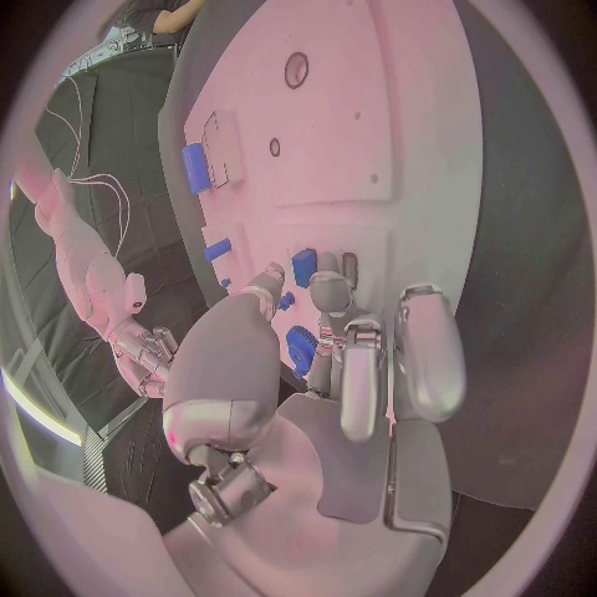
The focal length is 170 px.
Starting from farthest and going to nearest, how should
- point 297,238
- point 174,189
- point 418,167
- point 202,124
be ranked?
point 174,189 → point 202,124 → point 297,238 → point 418,167

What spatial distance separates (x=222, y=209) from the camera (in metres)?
0.225

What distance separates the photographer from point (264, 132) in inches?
4.51

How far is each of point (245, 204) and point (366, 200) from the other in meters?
0.141

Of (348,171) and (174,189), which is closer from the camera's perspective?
(348,171)

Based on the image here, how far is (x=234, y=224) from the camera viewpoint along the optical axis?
7.96 inches

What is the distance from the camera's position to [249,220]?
188mm

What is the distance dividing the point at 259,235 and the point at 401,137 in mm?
159

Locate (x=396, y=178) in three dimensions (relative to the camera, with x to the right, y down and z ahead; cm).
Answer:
(5.3, -5.4, 7.6)

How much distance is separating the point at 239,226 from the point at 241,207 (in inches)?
0.93

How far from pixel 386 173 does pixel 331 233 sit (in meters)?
0.051

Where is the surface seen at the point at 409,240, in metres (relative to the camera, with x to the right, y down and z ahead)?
(0.065, -0.028, 0.086)

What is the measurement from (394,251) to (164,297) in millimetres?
1212

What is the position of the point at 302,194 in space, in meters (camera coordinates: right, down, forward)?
(0.001, -0.062, 0.117)

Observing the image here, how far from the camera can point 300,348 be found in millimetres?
206

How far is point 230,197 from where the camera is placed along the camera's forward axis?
19.6 centimetres

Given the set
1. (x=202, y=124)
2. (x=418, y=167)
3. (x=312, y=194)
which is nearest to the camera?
(x=418, y=167)

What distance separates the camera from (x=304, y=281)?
0.133 meters

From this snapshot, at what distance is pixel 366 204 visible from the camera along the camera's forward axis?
0.096 metres

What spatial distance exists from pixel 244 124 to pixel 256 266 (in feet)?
0.451

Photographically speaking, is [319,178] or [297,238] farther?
[297,238]

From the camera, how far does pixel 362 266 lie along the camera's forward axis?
0.110 meters

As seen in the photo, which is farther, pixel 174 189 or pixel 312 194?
pixel 174 189
